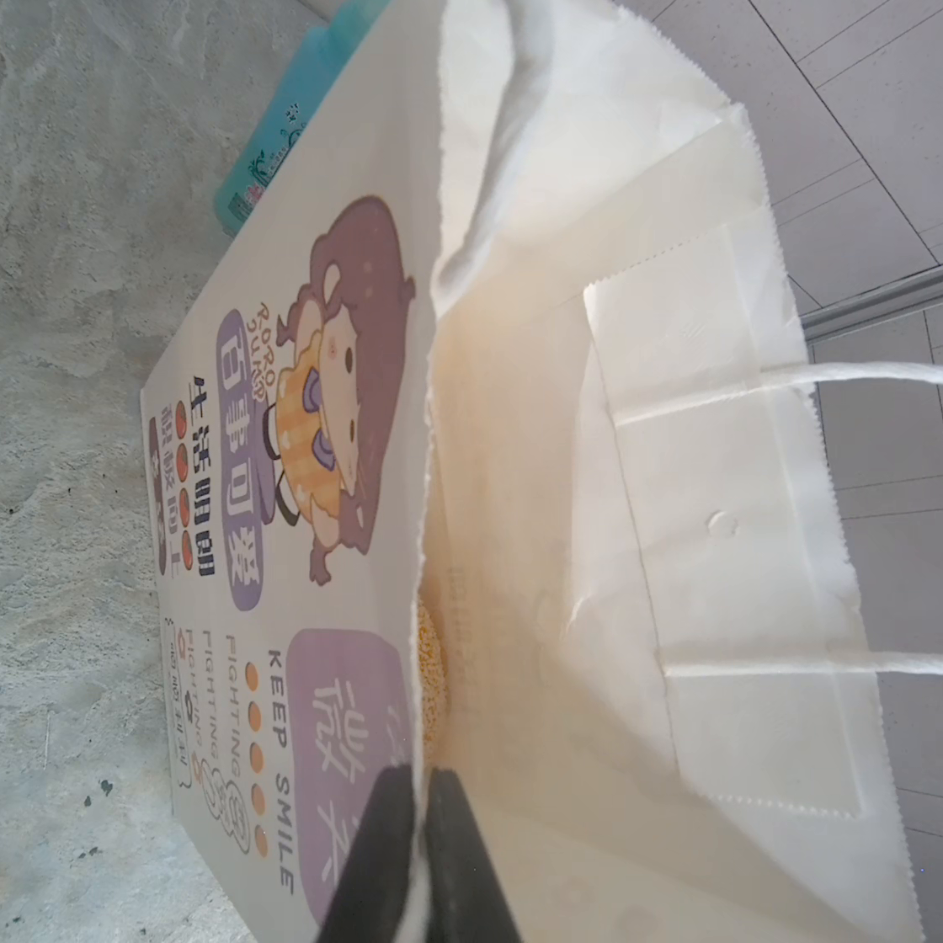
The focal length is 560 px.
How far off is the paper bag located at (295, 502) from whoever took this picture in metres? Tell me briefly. 0.146 m or so.
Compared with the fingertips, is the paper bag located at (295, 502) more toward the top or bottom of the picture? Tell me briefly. The paper bag located at (295, 502) is closer to the top edge than the fingertips.
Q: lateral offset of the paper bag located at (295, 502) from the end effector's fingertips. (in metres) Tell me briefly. 0.030 m left.
